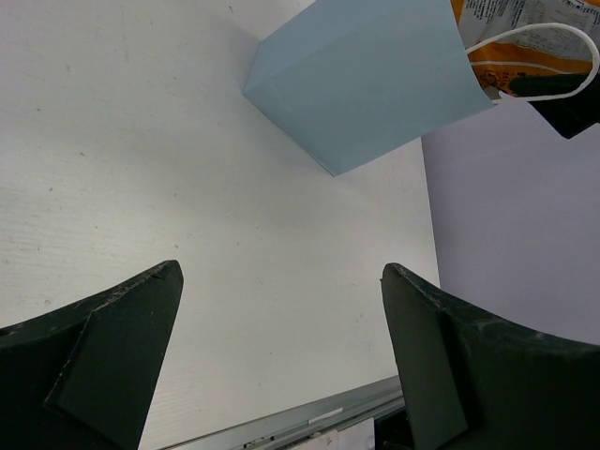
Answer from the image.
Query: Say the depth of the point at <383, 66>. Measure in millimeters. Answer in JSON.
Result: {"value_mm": 393}
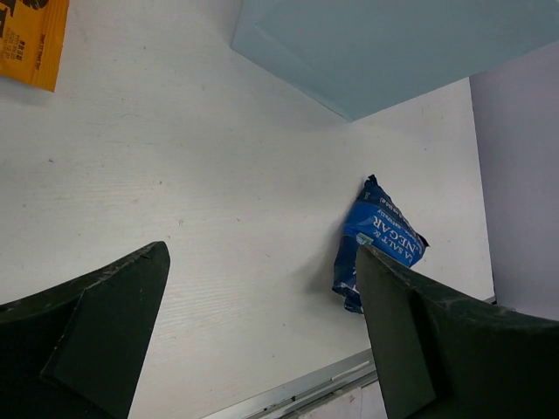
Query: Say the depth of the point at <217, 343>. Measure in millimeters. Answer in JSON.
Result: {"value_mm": 366}
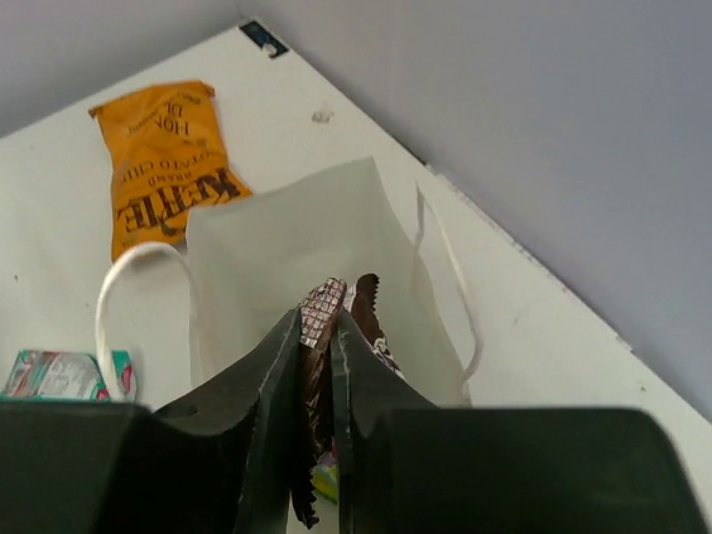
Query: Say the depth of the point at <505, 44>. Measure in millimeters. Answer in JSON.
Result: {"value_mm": 444}
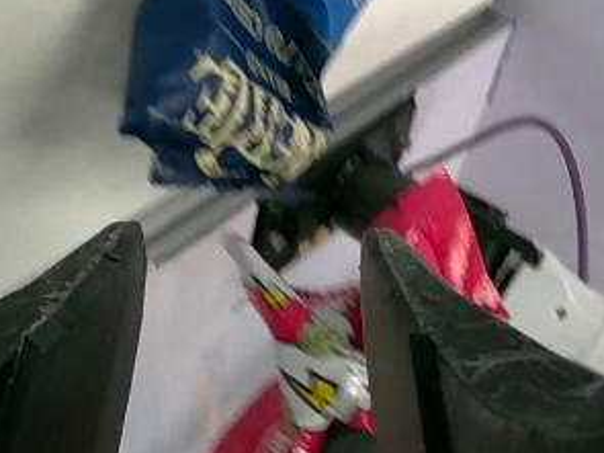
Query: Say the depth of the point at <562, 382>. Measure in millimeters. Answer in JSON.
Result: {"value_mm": 78}
